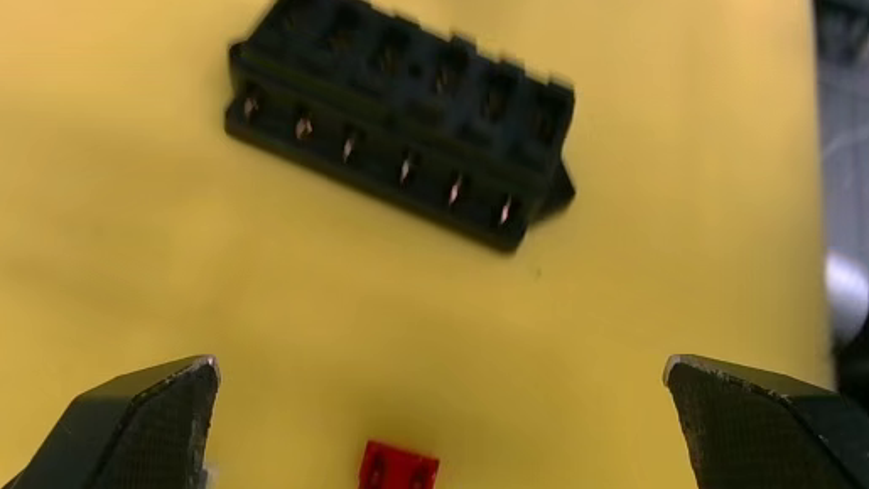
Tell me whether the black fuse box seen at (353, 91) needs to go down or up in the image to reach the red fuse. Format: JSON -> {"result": "down"}
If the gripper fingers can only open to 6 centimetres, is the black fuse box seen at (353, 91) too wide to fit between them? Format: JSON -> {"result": false}
